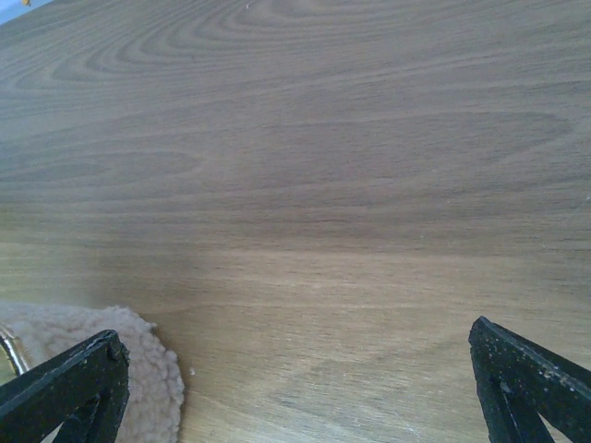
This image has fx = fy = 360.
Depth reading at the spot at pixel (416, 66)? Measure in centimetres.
14.1 cm.
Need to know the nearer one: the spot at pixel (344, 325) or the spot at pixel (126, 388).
The spot at pixel (126, 388).
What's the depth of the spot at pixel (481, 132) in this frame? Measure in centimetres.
12.8 cm.
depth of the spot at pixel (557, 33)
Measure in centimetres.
12.2 cm.
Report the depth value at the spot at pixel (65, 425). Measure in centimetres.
8.1 cm.
